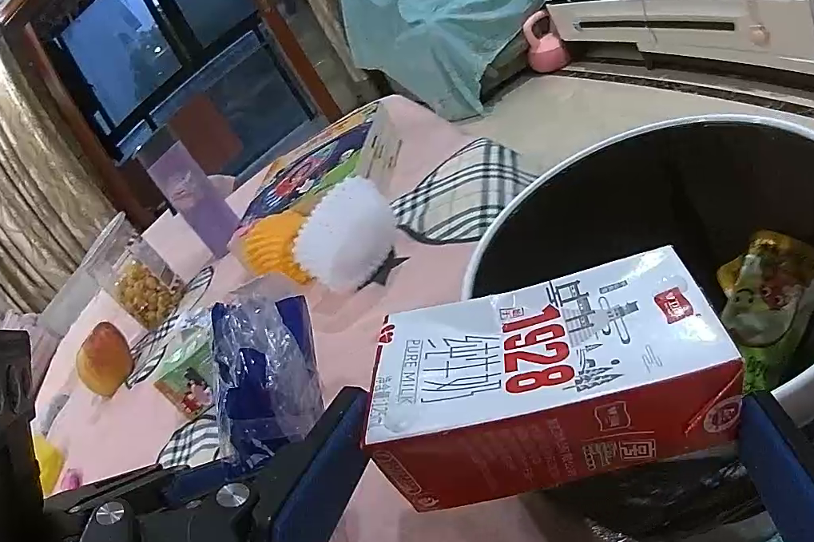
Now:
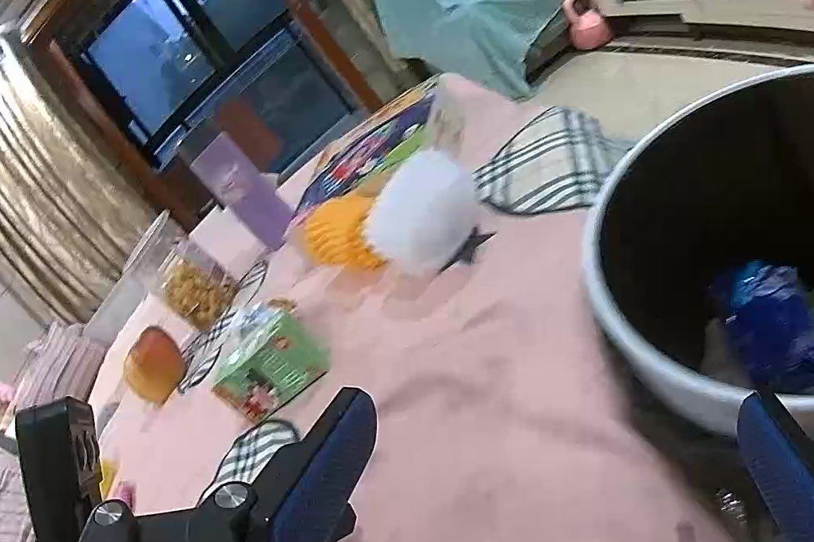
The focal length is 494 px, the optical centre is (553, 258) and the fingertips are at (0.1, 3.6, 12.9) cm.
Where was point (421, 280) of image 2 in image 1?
[341, 297]
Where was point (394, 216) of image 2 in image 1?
[320, 237]
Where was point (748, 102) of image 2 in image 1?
[644, 148]
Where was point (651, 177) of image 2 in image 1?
[542, 215]
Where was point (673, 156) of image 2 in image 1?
[565, 196]
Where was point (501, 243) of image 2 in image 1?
[411, 268]
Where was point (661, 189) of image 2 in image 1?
[553, 226]
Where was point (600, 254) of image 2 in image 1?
[475, 285]
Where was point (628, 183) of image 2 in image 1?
[516, 220]
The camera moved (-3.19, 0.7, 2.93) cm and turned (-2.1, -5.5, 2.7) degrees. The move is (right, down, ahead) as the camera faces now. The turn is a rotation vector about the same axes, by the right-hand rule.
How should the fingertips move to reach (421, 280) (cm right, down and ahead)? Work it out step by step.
Match in image 1: (341, 297)
Lens distortion: too large to triangulate
Depth: about 33.1 cm
Right of the camera: about -9.0 cm
Down from the camera: about 1.5 cm
From the fingertips = (right, down, depth) - fingertips = (-9.0, 1.5, 33.1) - (0.1, 3.6, 12.9) = (-9.1, -2.1, 20.2) cm
Is that point where the fingertips would close? no
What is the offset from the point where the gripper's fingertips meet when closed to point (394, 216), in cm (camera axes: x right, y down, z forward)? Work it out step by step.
Match in image 1: (320, 237)
Lens distortion: too large to triangulate
Depth: about 30.5 cm
Right of the camera: about -10.2 cm
Down from the camera: about -2.7 cm
From the fingertips = (right, down, depth) - fingertips = (-10.2, -2.7, 30.5) - (0.1, 3.6, 12.9) = (-10.3, -6.3, 17.6) cm
Is that point where the fingertips would close? no
